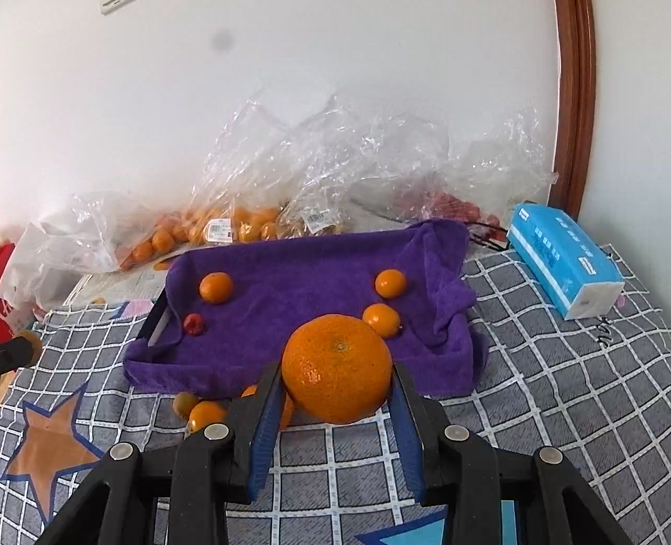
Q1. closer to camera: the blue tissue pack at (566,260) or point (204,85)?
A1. the blue tissue pack at (566,260)

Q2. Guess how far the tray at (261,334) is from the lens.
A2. about 32.7 cm

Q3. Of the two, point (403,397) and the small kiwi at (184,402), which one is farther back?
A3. the small kiwi at (184,402)

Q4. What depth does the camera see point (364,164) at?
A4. about 40.4 cm

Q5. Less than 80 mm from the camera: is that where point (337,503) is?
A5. no

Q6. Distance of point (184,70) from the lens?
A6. about 42.3 cm

